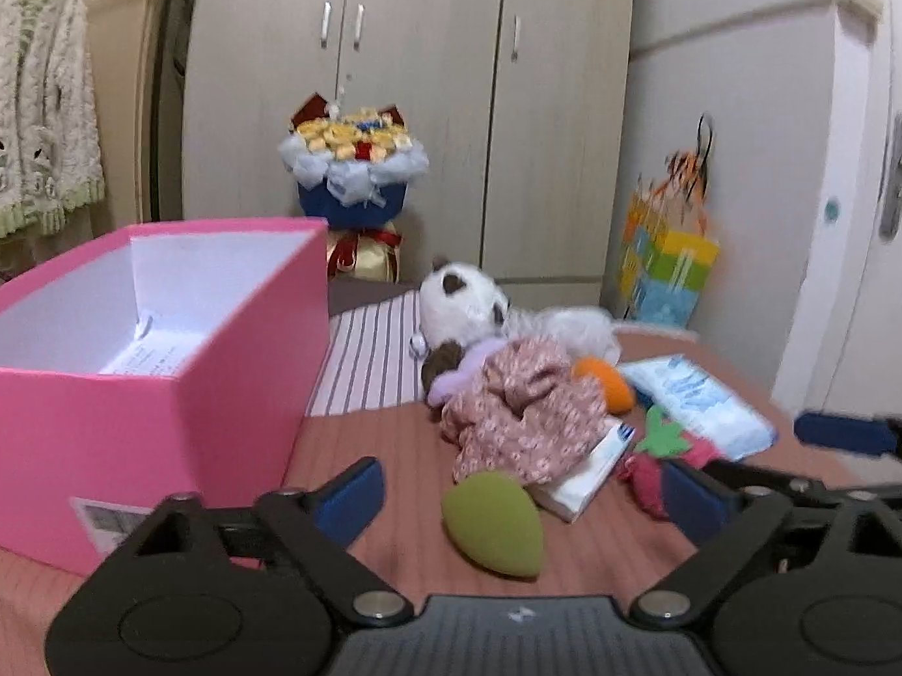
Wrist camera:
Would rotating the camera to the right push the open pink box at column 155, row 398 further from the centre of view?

yes

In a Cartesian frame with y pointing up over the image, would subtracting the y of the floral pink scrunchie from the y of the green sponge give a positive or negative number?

negative

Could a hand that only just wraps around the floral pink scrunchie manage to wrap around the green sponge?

yes

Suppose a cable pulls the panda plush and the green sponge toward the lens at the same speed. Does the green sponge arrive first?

yes

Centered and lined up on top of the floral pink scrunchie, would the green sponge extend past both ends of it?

no

